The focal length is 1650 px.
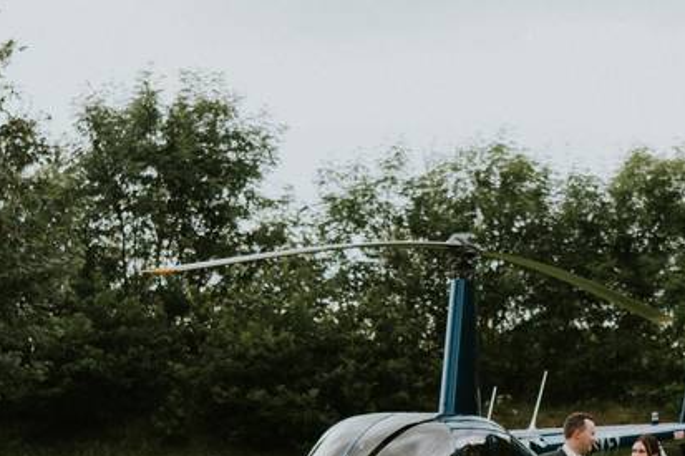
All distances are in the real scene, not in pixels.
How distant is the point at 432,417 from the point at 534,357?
36614 millimetres

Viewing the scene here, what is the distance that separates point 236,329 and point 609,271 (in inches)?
486

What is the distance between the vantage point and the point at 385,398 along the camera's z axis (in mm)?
50228

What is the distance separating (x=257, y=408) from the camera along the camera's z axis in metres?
49.1

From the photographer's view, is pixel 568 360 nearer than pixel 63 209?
No

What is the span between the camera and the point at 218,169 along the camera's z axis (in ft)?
184

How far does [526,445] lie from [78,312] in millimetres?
34084

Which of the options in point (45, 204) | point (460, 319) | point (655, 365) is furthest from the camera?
point (655, 365)

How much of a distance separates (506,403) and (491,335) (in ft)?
7.38

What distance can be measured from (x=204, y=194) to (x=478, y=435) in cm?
3935

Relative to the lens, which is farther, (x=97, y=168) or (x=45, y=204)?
(x=97, y=168)

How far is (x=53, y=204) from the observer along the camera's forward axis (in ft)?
143

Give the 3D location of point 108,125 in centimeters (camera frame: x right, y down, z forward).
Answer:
(-792, -348, 5583)

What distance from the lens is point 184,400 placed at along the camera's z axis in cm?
5058

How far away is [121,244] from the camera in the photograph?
55.1 meters

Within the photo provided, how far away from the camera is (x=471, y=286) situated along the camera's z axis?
58.3 feet

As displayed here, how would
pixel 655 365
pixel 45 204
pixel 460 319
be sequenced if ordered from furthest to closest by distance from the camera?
pixel 655 365
pixel 45 204
pixel 460 319

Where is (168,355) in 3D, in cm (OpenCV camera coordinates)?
(-549, 403, 5171)

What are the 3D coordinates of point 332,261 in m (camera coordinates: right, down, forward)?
(-0.33, 1.09, 53.78)

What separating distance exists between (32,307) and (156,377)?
9456 mm

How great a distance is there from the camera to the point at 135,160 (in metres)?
55.2

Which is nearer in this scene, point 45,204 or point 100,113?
point 45,204

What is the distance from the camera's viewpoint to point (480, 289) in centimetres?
5230
